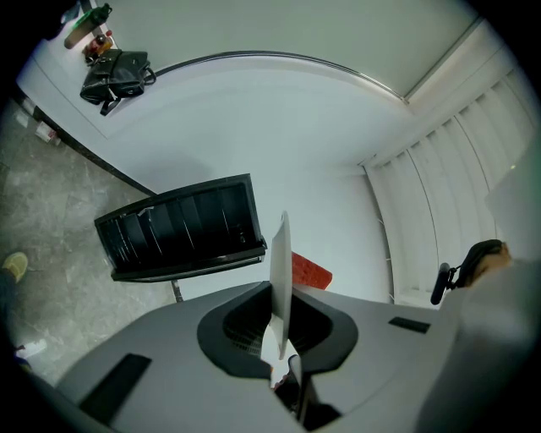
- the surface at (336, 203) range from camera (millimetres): 1413
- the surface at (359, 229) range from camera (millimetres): 1392
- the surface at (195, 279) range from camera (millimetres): 1106
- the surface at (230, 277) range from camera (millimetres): 1133
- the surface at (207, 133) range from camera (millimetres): 647
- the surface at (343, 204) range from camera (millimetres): 1424
